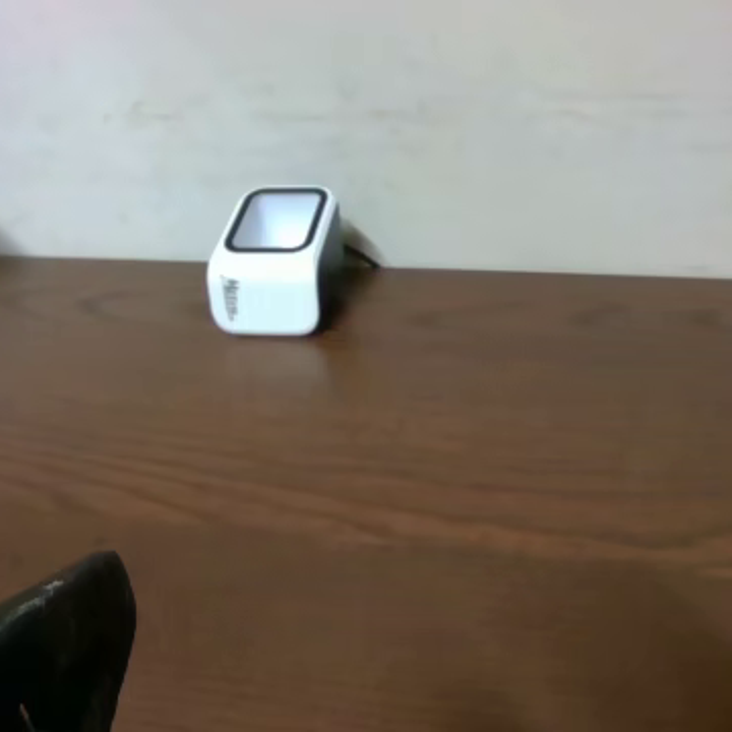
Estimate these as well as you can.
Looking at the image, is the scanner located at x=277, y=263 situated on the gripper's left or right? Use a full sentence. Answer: Measured against the claw, the scanner located at x=277, y=263 lies left.
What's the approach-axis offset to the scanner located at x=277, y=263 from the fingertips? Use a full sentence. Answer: Counting only the direction the gripper points, the scanner located at x=277, y=263 is ahead of the jaw tips by 40 cm.
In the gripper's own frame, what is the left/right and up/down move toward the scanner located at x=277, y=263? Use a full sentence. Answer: The alignment correction needed for the scanner located at x=277, y=263 in the gripper's frame is 14 cm left and 6 cm down.
